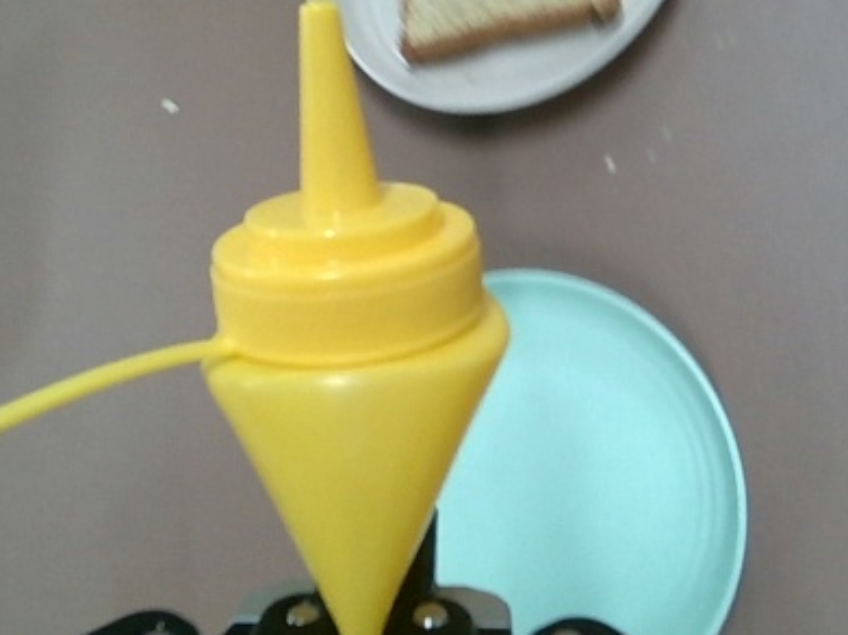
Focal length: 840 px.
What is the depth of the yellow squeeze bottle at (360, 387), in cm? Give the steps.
True size ~ 3.4 cm
Edge pixels: (228, 349), (470, 420)
Apparent size = sqrt((470 - 228)**2 + (420 - 349)**2) = 252 px
Depth = focal length * true size / apparent size = 840 * 3.4 / 252 = 11.3 cm
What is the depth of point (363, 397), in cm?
10.8
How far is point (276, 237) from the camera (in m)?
0.110
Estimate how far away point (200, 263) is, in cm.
49.8
